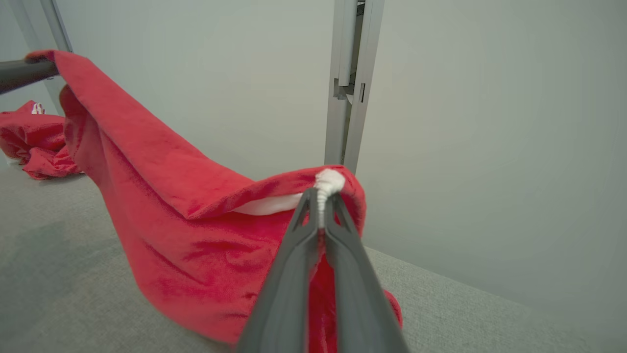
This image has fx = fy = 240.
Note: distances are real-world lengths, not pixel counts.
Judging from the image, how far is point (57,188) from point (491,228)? approximately 722 millimetres
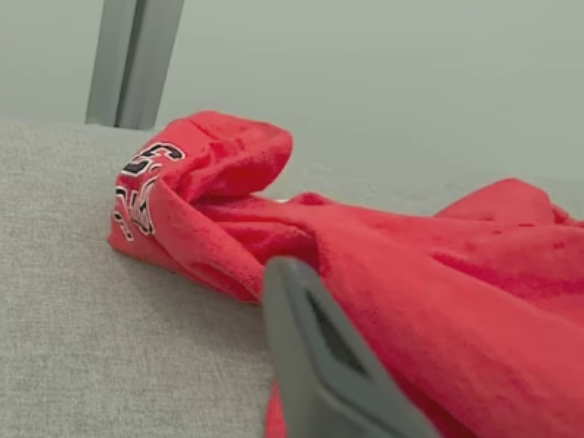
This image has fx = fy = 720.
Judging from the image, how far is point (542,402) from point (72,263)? approximately 175 millimetres
